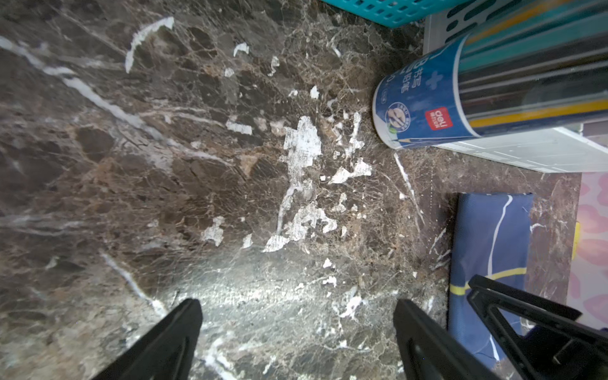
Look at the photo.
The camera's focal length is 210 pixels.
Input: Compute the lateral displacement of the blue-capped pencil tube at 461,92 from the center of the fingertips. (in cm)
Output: right 9.9 centimetres
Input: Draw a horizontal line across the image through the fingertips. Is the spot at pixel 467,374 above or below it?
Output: below
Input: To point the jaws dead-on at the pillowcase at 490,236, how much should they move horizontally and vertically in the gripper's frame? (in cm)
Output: right 24.0 centimetres, down 7.9 centimetres
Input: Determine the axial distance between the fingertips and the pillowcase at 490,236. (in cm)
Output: about 14.7 centimetres
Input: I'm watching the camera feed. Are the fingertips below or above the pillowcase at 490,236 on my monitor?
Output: below
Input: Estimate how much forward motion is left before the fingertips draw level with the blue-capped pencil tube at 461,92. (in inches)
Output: about 3.0 inches
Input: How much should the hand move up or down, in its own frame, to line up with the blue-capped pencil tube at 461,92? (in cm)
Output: up 7.9 centimetres
